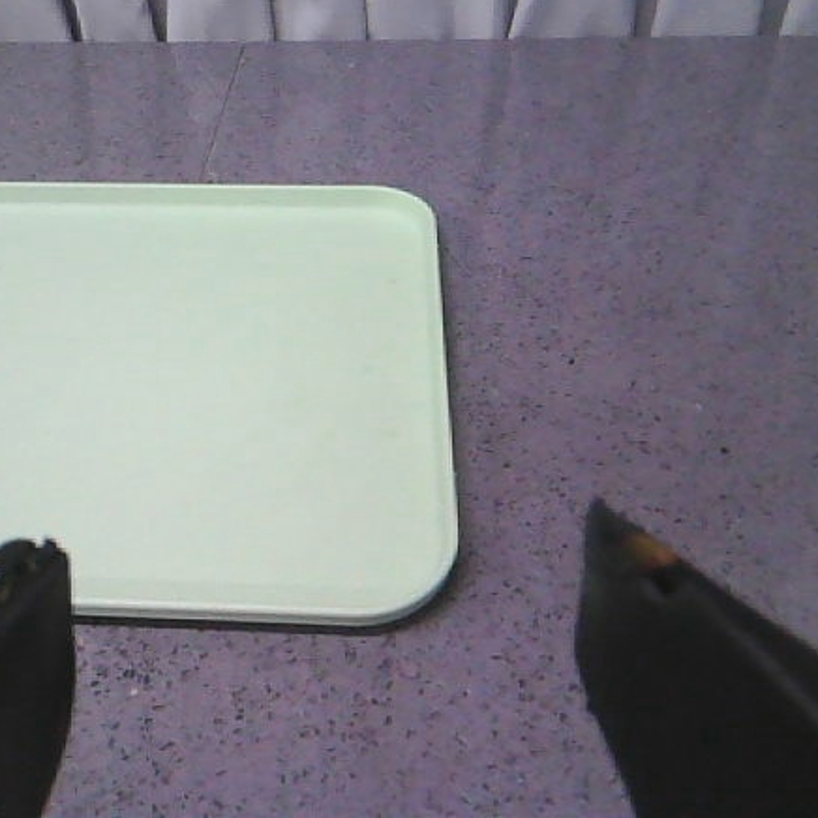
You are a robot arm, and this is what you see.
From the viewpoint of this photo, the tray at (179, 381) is 39.0 centimeters away.
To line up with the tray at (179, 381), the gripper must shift left.
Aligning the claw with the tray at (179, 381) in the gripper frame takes 5.6 centimeters to the left and 8.0 centimeters down.
